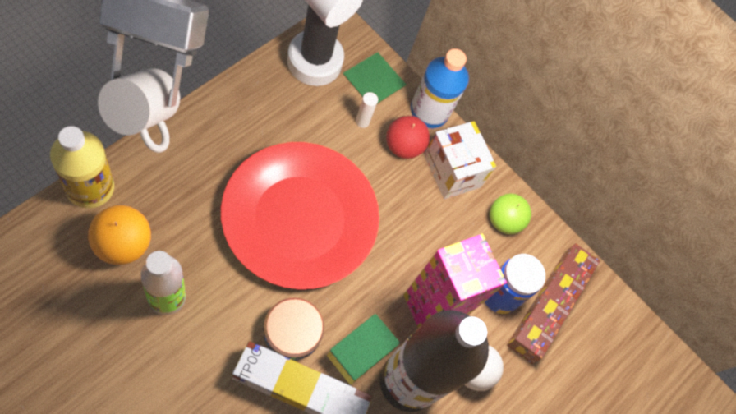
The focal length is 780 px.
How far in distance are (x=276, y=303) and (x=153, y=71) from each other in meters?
0.36

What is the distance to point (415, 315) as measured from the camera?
45.18 inches

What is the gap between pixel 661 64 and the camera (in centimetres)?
138.6

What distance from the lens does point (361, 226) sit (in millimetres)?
1187

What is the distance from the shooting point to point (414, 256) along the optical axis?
1.20 meters

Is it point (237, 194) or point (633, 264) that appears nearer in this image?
point (237, 194)

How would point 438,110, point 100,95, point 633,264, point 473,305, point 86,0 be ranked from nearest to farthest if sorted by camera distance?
1. point 100,95
2. point 473,305
3. point 438,110
4. point 633,264
5. point 86,0

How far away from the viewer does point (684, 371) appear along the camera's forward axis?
1203 millimetres

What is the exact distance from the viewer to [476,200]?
1.25m

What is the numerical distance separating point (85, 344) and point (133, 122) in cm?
31.8

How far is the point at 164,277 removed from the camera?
3.207 ft

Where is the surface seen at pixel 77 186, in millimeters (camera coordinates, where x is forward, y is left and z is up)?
(1063, 398, 29)

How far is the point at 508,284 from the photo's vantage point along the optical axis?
1.09 meters

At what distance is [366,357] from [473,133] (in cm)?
38.5

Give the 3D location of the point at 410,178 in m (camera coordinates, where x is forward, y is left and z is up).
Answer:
(1.248, -0.068, 0.046)

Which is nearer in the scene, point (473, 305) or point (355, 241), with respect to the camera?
point (473, 305)

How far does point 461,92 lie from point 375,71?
17.8cm
